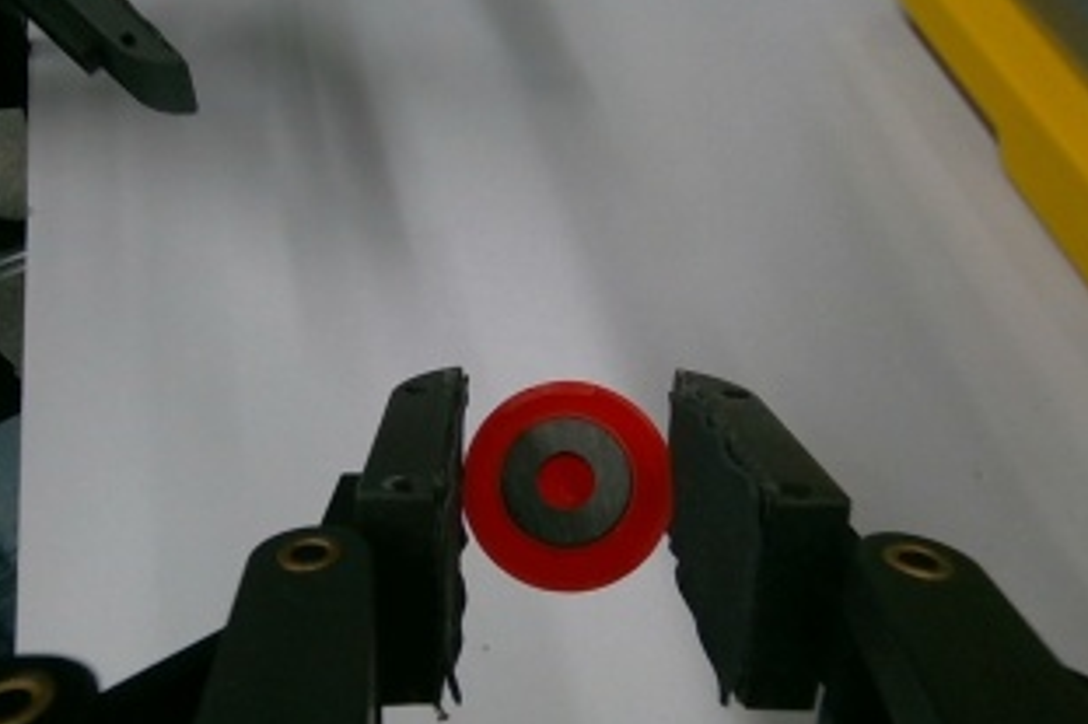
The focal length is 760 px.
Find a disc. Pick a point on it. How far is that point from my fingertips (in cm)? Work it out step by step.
Where the fingertips would meet: at (551, 432), depth ≈ 11.2 cm
Disc: at (568, 498), depth ≈ 8.5 cm
Forward = object depth − fingertip depth = 8.5 − 11.2 = -2.7 cm
Right of the fingertips ≈ 0.0 cm
Down from the fingertips ≈ 0.5 cm
Straight-line distance = √(forward² + right² + down²) = √((-2.7)² + 0.0² + 0.5²) = 2.7 cm
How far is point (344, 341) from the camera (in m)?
0.24
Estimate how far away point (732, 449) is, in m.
0.08
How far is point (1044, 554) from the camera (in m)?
0.17
